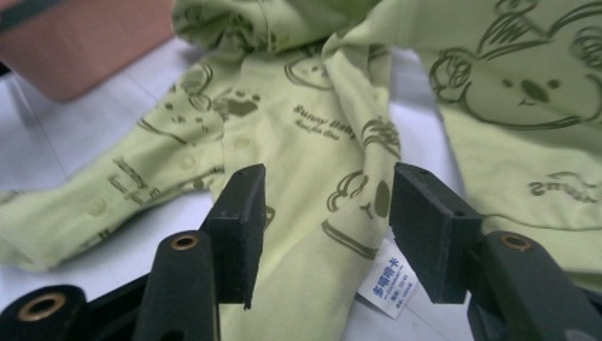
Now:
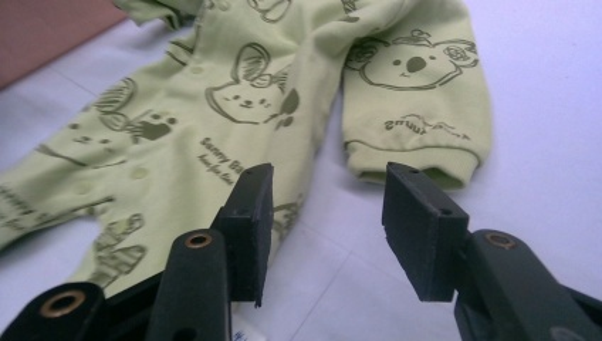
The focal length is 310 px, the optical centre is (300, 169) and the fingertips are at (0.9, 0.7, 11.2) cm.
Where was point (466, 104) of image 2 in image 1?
out of view
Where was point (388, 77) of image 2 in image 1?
[503, 110]
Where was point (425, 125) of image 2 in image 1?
[585, 188]
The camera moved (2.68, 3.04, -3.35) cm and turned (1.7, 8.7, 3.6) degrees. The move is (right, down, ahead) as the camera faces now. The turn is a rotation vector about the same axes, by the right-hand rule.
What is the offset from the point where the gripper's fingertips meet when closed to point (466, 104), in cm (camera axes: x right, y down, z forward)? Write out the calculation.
Match in image 1: out of view, so can't triangulate
Depth by eye ~ 18.5 cm
Right of the camera = (x - centre x) * depth / focal length = (466 - 300) * 18.5 / 310 = 9.9 cm
Down from the camera = (y - centre y) * depth / focal length = (104 - 169) * 18.5 / 310 = -3.9 cm
From the fingertips = (right, down, depth) - fingertips = (9.9, -3.9, 18.5) - (0.9, 0.7, 11.2) = (9.0, -4.6, 7.3) cm
Between the fingers? no
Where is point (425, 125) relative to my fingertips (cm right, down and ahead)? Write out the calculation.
Match in image 1: (585, 188)
Lens distortion: small
Without the rotation = (585, 188) rotated by (-1.7, -8.7, -3.6) degrees = (509, 180)
Disparity in x = 509 - 425 = 84 px
Pixels from centre = 509 - 300 = 209 px
Depth = (focal length * move right - pixels from centre * move ahead) / disparity = (310 * 2.68 - 209 * (-3.35)) / 84 = (830.8 - (-700.15)) / 84 = 1530.95 / 84 = 18.2 cm
Right of the camera = (x - centre x) * depth / focal length = (425 - 300) * 18.2 / 310 = 7.3 cm
Down from the camera = (y - centre y) * depth / focal length = (125 - 169) * 18.2 / 310 = -2.6 cm
From the fingertips = (right, down, depth) - fingertips = (7.3, -2.6, 18.2) - (0.9, 0.7, 11.2) = (6.4, -3.3, 7.0) cm
Between the fingers? no
